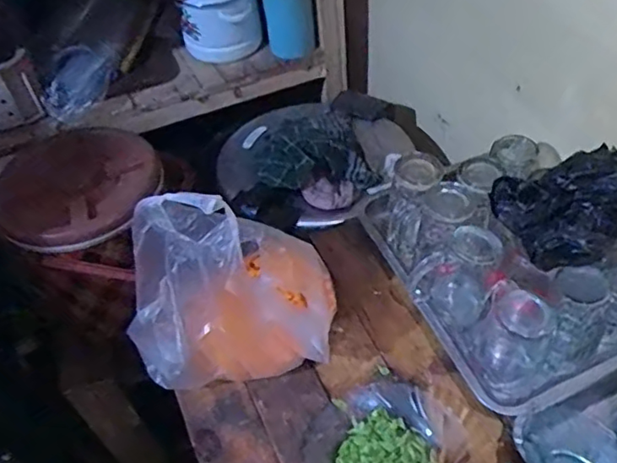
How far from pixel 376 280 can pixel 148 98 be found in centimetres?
72.3

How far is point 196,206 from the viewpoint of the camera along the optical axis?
633 millimetres

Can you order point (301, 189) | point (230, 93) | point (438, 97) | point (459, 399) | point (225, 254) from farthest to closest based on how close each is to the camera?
point (230, 93), point (438, 97), point (301, 189), point (459, 399), point (225, 254)

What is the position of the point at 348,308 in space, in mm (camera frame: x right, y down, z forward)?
(55, 107, 804)

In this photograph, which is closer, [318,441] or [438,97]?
[318,441]

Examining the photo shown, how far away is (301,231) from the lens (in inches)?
38.25

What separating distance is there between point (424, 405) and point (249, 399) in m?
0.217

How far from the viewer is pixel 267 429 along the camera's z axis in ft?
2.325

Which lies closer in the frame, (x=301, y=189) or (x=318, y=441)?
(x=318, y=441)

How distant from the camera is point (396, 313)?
79.6 cm

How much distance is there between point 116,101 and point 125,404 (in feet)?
2.159

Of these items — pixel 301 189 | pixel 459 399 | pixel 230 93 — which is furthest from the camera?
pixel 230 93

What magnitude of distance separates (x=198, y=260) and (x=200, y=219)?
4.7cm

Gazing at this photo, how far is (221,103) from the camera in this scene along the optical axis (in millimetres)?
1290

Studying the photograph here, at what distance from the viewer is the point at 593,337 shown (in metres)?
0.701

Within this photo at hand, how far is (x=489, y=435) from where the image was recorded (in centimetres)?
68.3

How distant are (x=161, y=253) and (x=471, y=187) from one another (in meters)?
0.406

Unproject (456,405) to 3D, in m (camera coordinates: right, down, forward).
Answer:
(0.180, 0.212, 0.703)

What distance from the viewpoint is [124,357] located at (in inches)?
46.57

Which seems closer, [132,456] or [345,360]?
[345,360]

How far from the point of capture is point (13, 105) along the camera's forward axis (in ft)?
4.104

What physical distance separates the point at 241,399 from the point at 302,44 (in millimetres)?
878

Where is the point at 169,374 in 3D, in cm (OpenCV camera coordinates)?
(-16.7, 17.2, 70.3)
